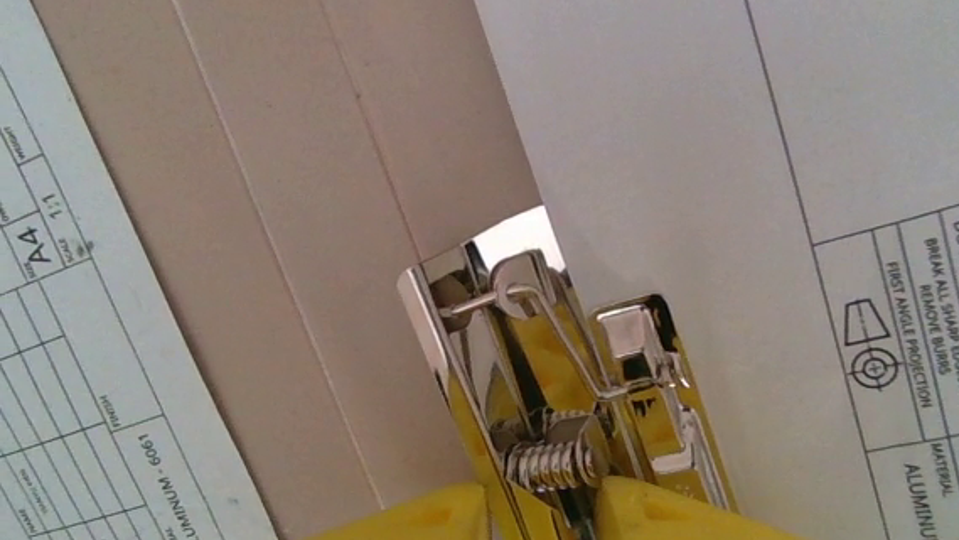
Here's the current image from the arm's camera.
the folder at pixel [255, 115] horizontal side vs hand: left
the shiny metal spring clip distance (gripper tips): 18 mm
the folder forward distance from tips along the tool axis: 21 mm
